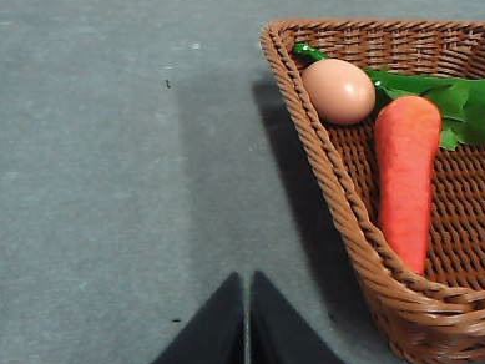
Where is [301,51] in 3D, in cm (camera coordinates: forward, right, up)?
(42.5, 4.4, 9.9)

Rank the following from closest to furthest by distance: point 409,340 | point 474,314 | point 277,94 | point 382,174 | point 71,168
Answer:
point 474,314
point 409,340
point 382,174
point 71,168
point 277,94

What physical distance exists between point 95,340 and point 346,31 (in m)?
0.302

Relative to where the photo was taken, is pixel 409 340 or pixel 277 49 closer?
pixel 409 340

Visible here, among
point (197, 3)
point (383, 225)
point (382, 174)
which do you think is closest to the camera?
point (383, 225)

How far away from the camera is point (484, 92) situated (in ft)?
1.254

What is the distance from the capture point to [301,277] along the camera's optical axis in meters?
0.302

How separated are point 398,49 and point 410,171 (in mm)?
182

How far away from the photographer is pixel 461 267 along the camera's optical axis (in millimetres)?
295

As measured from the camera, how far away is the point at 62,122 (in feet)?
1.365

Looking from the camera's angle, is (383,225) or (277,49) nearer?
(383,225)

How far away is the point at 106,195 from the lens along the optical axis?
349 mm

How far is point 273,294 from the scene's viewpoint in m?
0.108

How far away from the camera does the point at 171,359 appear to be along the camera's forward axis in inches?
3.41

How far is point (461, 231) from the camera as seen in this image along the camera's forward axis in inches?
12.55

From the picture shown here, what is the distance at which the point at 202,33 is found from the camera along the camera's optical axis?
1.895ft

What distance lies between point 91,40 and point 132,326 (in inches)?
14.00

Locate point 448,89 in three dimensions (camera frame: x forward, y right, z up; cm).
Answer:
(38.6, 14.1, 6.4)

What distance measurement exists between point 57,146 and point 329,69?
0.643 ft

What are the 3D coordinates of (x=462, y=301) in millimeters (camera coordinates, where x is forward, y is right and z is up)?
(202, 78, -42)

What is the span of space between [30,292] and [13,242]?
40mm

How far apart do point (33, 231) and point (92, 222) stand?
3.2 centimetres
